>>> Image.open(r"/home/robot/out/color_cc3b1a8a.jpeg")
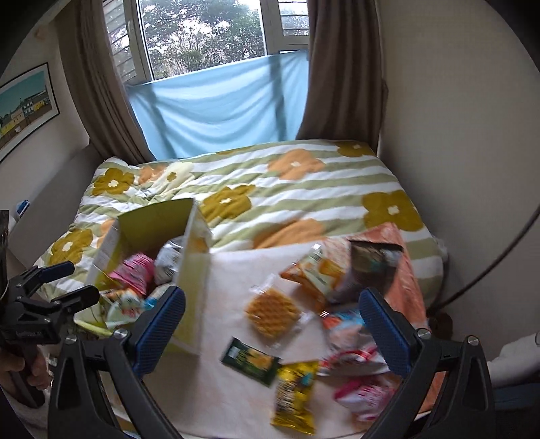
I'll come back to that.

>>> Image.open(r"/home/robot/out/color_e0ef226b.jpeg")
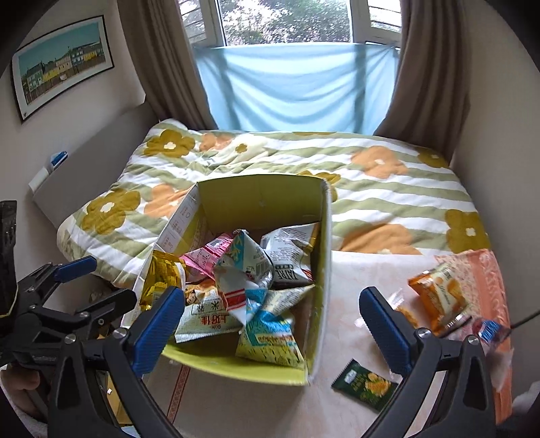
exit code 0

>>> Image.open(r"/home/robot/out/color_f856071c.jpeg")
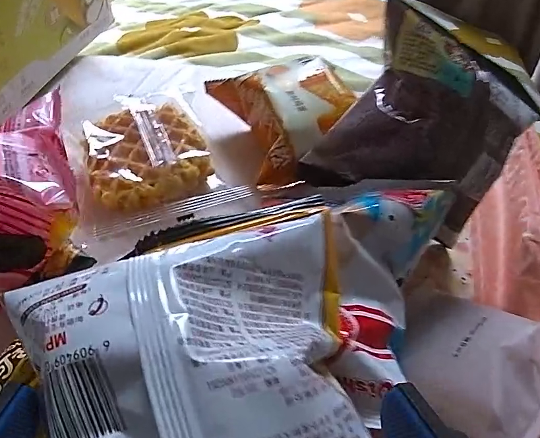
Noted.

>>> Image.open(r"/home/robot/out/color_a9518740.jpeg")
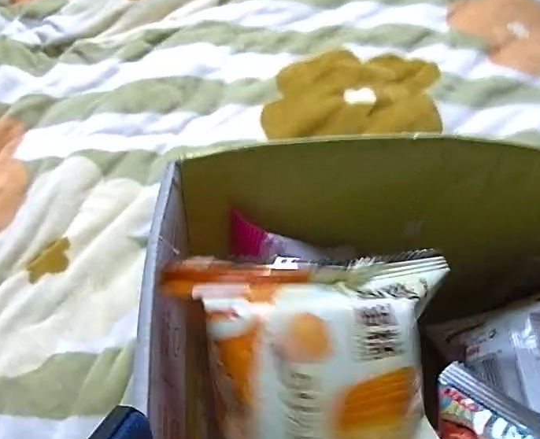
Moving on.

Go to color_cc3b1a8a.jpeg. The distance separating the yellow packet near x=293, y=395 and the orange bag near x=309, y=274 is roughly 0.21 metres.
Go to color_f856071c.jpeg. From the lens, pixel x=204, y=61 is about 0.70 metres away.
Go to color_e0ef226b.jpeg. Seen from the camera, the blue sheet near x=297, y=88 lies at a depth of 1.13 metres.
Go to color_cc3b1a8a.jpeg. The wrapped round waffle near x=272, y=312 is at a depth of 0.35 metres.
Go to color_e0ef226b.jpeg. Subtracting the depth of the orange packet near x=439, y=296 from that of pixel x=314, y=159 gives 0.69 metres.
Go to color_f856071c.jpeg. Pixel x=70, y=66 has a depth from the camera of 0.36 metres.
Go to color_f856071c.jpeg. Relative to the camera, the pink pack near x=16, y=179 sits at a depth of 0.15 metres.
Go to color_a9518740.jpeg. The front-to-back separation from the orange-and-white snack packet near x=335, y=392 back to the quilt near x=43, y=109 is 0.52 metres.
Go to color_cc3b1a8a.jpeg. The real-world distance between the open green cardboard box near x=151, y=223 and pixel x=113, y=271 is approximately 0.16 metres.
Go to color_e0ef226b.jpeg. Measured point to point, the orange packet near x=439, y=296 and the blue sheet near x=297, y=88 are 1.38 metres apart.
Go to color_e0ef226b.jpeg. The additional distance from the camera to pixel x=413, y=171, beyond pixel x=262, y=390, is 0.55 metres.
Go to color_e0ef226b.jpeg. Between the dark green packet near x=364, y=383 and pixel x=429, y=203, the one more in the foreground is the dark green packet near x=364, y=383.
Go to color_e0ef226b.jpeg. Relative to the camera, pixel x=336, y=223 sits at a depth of 0.64 metres.
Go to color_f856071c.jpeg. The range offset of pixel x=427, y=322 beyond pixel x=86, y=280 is 0.07 metres.
